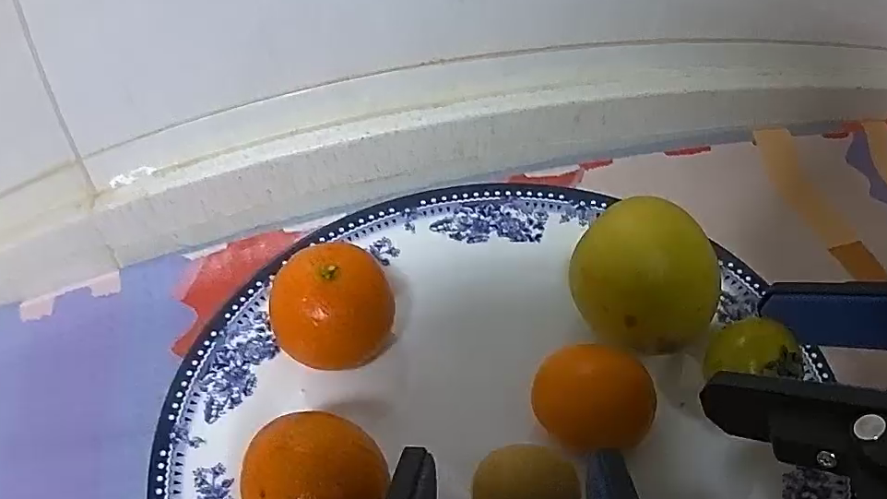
deeper object, the small brown round fruit at (x=525, y=486) vs the orange at (x=330, y=307)	The orange.
the small brown round fruit at (x=525, y=486) / the orange at (x=330, y=307) distance	7.7 cm.
